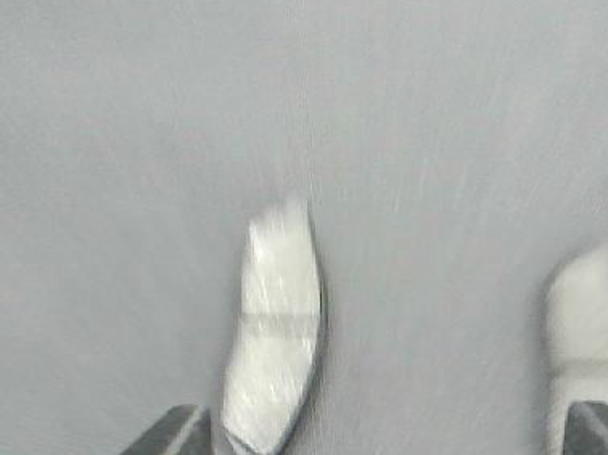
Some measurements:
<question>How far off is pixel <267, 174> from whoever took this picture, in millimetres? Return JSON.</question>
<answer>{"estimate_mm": 422}</answer>
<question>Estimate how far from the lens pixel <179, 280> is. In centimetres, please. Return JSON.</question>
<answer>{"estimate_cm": 39.6}</answer>
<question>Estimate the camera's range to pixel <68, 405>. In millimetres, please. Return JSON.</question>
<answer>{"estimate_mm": 372}</answer>
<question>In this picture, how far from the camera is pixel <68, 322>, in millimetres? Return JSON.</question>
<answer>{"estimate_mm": 393}</answer>
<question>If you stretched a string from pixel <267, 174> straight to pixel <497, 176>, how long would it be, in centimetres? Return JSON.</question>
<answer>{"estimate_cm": 12.0}</answer>
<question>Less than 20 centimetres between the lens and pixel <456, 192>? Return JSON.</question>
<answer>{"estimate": false}</answer>
